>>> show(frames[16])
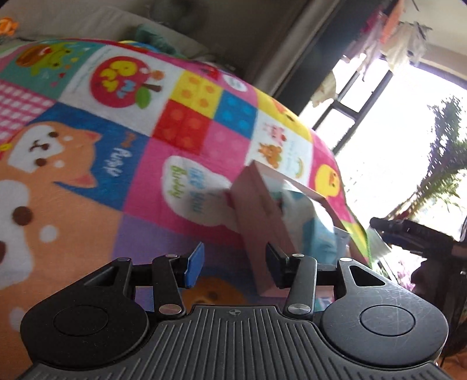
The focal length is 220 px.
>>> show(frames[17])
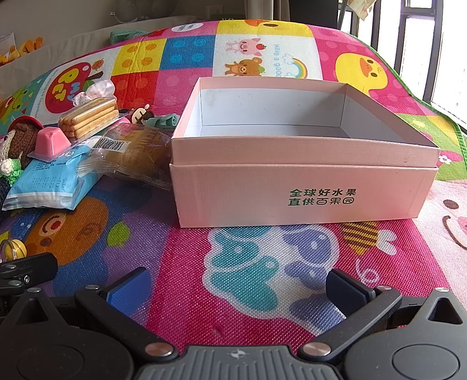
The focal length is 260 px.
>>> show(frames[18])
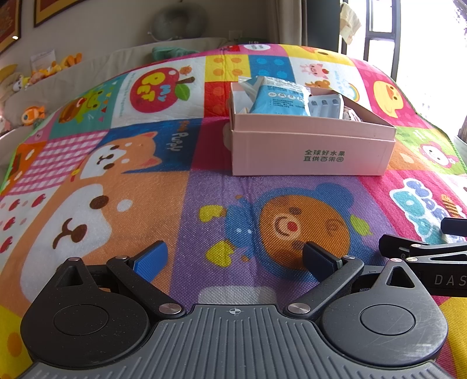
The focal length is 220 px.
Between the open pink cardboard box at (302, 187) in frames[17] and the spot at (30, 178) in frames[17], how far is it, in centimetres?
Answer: 22.0
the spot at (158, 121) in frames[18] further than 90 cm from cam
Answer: No.
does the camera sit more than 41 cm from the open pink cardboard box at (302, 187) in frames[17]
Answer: No.
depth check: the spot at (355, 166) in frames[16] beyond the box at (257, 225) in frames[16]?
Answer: Yes.
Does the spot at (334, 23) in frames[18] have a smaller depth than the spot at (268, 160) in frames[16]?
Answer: No.
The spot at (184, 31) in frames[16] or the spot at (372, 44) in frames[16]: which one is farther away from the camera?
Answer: spot at (372, 44) in frames[16]
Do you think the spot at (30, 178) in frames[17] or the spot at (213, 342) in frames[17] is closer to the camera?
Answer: spot at (213, 342) in frames[17]
